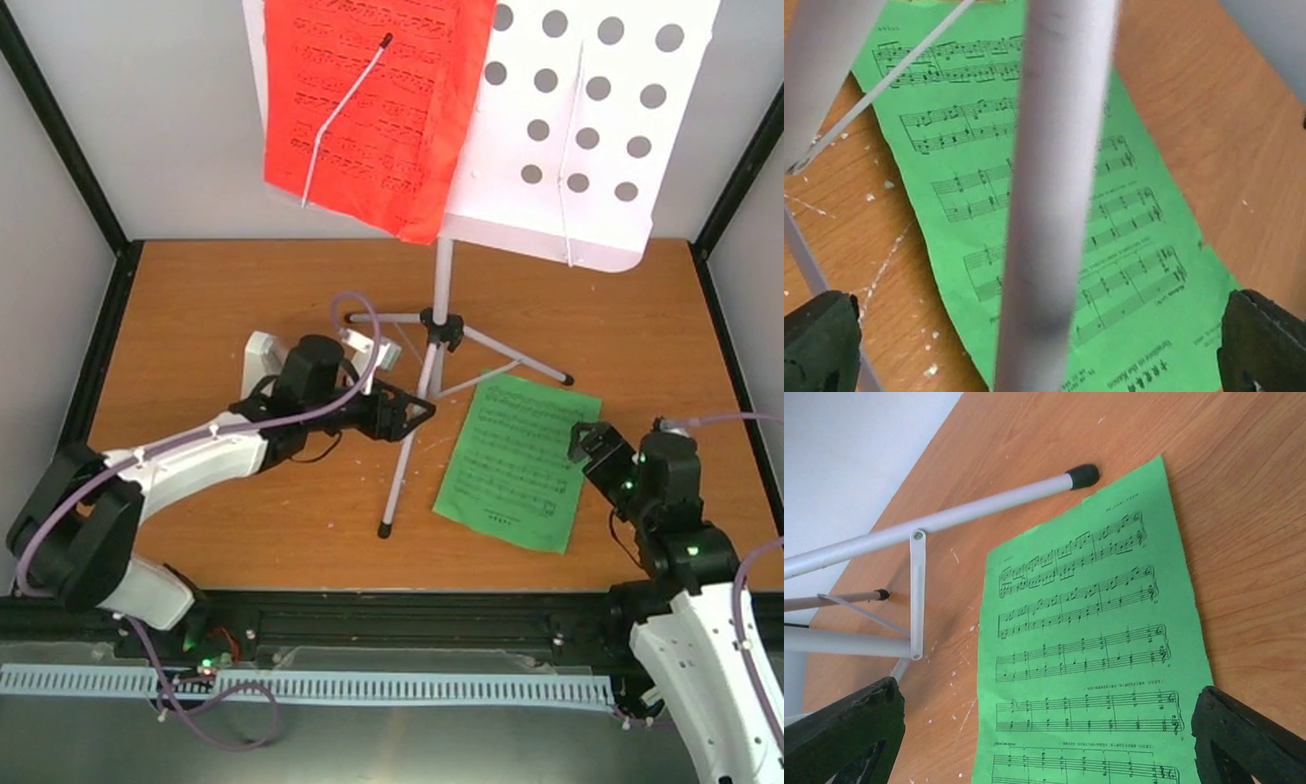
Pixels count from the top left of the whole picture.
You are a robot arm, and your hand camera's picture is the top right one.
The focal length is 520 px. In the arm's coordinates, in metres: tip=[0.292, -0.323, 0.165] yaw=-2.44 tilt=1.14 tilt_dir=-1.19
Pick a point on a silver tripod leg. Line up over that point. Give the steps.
Silver tripod leg: pixel (1063, 146)
Spot straight below the gripper: (1038, 322)
Gap right in the image ≈ -0.018 m (as if seen from straight overhead; perspective puts the point's pixel right of the landing spot)
Gap up in the image ≈ 0.015 m
Image right, in the arm's axes = (cos(yaw), sin(yaw)) = (cos(-2.44), sin(-2.44)) = (-0.764, -0.645)
Image up, in the arm's axes = (-sin(yaw), cos(yaw)) = (0.645, -0.764)
Move = gap right × image right + gap up × image up = -0.018 × (-0.764, -0.645) + 0.015 × (0.645, -0.764) = (0.023, 0.000) m
Target = tip + move = (0.292, -0.323) + (0.023, 0.000) = (0.315, -0.323) m
Distance to move = √(0.023² + 0.000²) = 0.023 m
Lined up before the move (within 0.02 m)? 0.023 ≥ 0.02, so no
